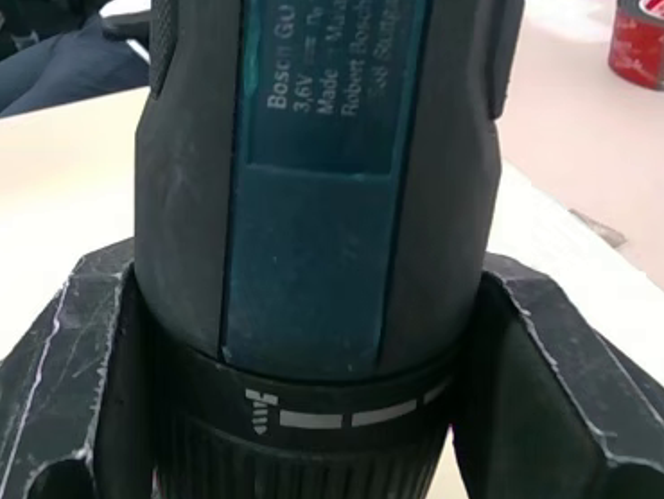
Prompt: Tell me the distance from the viewpoint to the point at [332, 399].
Response: Its depth is about 0.070 m.

Prompt: Could you estimate how far the point at [51, 449] is from the camera?
Response: Roughly 0.056 m from the viewpoint.

Prompt: Is the point at [447, 180] out past 0.03 m from the camera?
Response: yes

Prompt: What's the camera's distance to the point at [580, 318]?
Response: Maybe 0.074 m.

Prompt: Tell me how far into the scene the point at [286, 113] sits, measured from the camera.
Response: 0.059 m.

Prompt: Under 0.09 m from the camera, the point at [433, 126]?
Response: yes

Prompt: How far does the point at [146, 279] lie from the point of view of this shot?
Response: Maybe 0.071 m.

